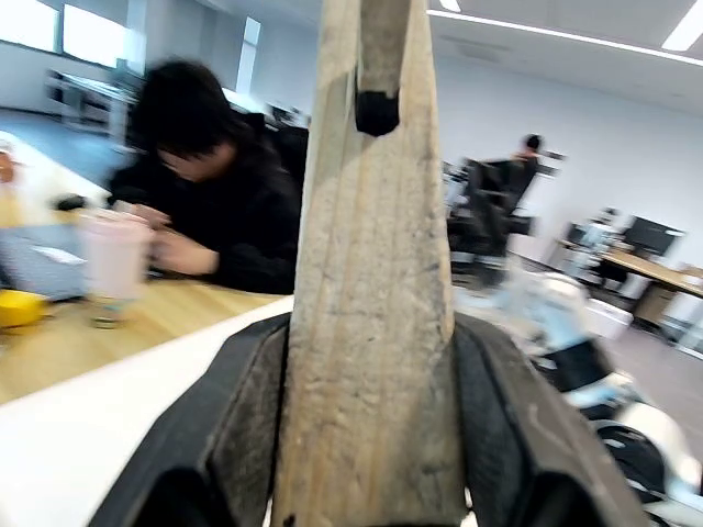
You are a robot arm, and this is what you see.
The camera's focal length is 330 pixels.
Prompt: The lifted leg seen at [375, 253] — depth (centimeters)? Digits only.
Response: 8.4

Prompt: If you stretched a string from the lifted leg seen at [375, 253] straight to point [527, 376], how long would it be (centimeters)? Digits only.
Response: 4.3

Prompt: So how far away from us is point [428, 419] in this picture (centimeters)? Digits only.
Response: 7.5

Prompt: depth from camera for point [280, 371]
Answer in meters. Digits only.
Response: 0.077

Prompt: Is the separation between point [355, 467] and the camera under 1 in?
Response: no

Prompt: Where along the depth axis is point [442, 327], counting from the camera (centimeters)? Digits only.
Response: 7.9

